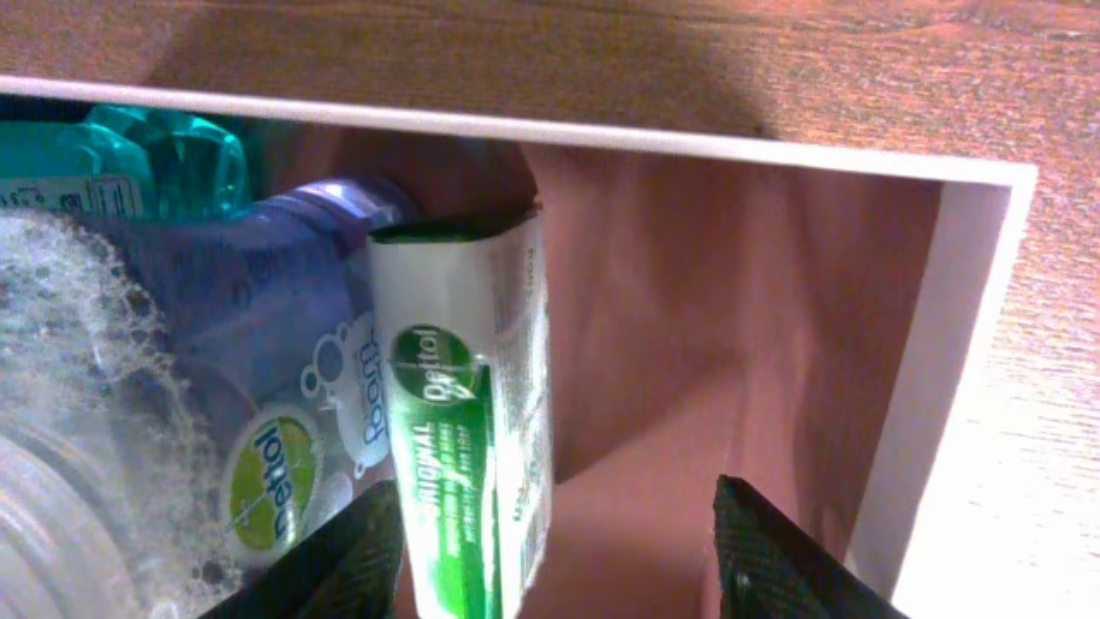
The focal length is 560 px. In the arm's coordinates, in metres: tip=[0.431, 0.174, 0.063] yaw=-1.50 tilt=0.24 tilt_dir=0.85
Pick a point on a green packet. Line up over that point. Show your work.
Green packet: at (464, 575)
Where the gripper would land: (587, 370)
Error right in the picture: about -0.018 m
Error up in the picture: about -0.023 m
Picture right, in the arm's axes = (cos(yaw), sin(yaw)) = (cos(-1.50), sin(-1.50)) = (0.071, -0.997)
Picture up, in the arm's axes = (-sin(yaw), cos(yaw)) = (0.997, 0.071)
Move = error right * picture right + error up * picture up = -0.018 * (0.071, -0.997) + (-0.023) * (0.997, 0.071) = (-0.024, 0.016) m
Goal = tip + move = (0.431, 0.174) + (-0.024, 0.016) = (0.407, 0.190) m
Distance to move = sqrt((-0.024)^2 + 0.016^2) = 0.029 m
Lined up before the move (within 0.02 m)? 0.029 >= 0.02, so no
